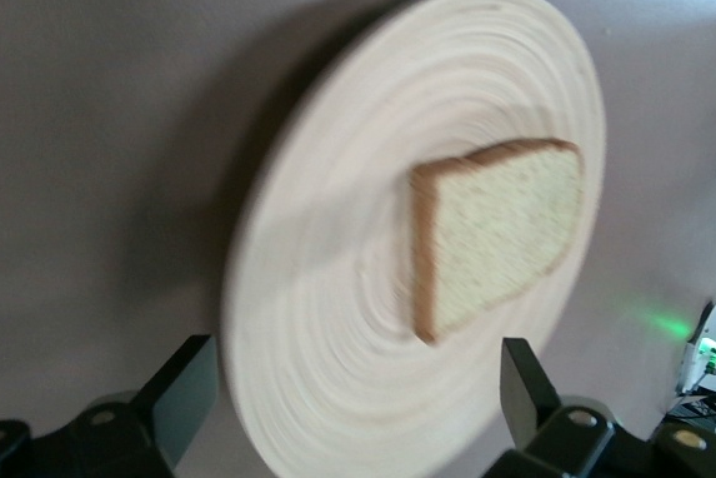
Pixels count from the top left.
need to line the fingers up with the bread at column 494, row 209, which way, left or right?
1. right
2. left
=> 1
The plate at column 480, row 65 — left of the gripper or not?
1. Yes
2. No
=> 2
Measured only along the gripper's pointing direction, how far away from the fingertips is the plate?
1. 118 millimetres
2. 176 millimetres
=> 1
